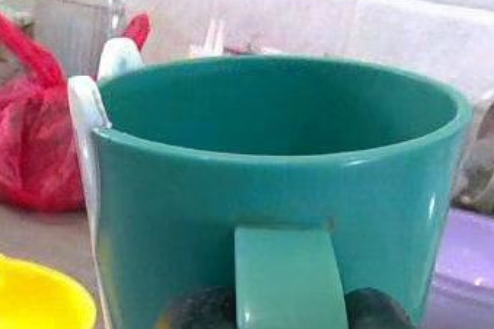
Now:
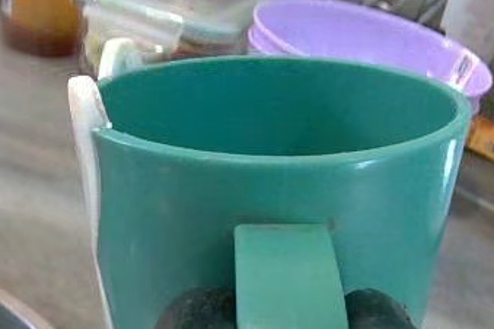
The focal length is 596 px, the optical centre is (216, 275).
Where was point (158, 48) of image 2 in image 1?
hidden
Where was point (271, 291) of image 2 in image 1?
moved
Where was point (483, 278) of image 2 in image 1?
out of view
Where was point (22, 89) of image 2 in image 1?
hidden
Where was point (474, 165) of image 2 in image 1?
out of view
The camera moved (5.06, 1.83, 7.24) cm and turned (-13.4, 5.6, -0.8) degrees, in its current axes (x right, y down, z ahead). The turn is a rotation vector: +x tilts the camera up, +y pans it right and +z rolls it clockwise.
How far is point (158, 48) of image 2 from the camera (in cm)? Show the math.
Same point in image 1: hidden, so can't triangulate
Estimated depth: about 35.4 cm
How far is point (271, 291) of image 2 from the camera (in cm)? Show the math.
Same point in image 1: it moved, so can't triangulate
Estimated depth: about 8.0 cm
